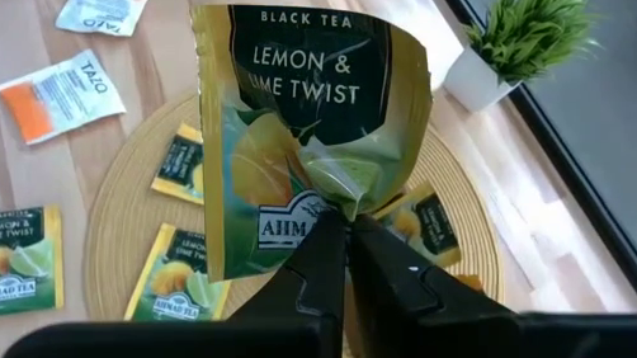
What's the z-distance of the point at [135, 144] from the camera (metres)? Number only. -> 0.35
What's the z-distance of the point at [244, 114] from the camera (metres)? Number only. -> 0.11
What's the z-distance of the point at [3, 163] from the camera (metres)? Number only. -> 0.31
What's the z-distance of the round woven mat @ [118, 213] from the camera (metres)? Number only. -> 0.32
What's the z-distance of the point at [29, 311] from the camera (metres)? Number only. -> 0.28
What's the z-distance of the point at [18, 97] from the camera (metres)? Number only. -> 0.33
